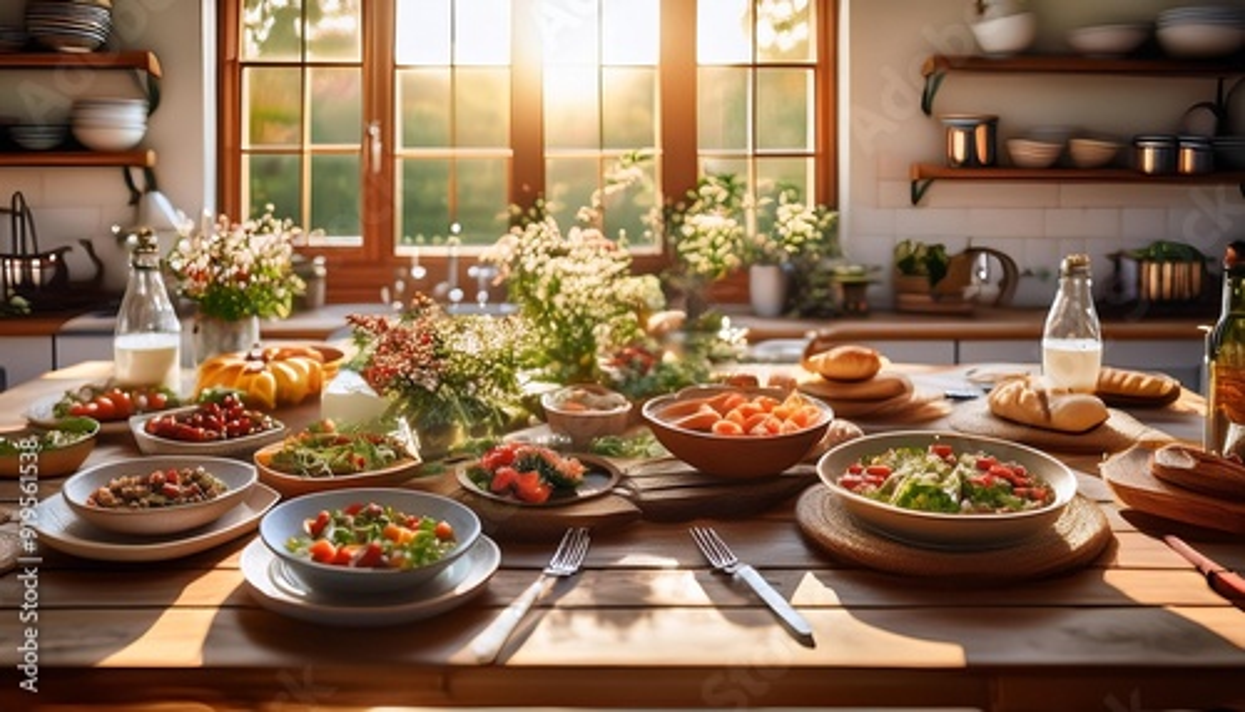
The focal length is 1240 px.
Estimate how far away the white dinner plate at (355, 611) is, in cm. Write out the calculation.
Edges: (239, 568), (500, 566)
Actual size: about 26.1 cm
Size in the image = sqrt((500 - 239)^2 + (568 - 566)^2) = 261 px
Depth = focal length * actual size / size in the image = 1240 * 26.1 / 261 = 124.0 cm
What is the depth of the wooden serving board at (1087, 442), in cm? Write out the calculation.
Edges: (944, 421), (1170, 436)
Actual size: about 36.6 cm
Size in the image = sqrt((1170 - 944)^2 + (436 - 421)^2) = 226 px
Depth = focal length * actual size / size in the image = 1240 * 36.6 / 226 = 200.8 cm
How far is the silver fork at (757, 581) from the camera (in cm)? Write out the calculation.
Edges: (691, 527), (815, 644)
Actual size: about 18.5 cm
Size in the image = sqrt((815 - 691)^2 + (644 - 527)^2) = 170 px
Depth = focal length * actual size / size in the image = 1240 * 18.5 / 170 = 134.9 cm
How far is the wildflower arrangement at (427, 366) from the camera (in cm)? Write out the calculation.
Edges: (347, 319), (525, 357)
Actual size: about 28.3 cm
Size in the image = sqrt((525 - 347)^2 + (357 - 319)^2) = 182 px
Depth = focal length * actual size / size in the image = 1240 * 28.3 / 182 = 192.8 cm
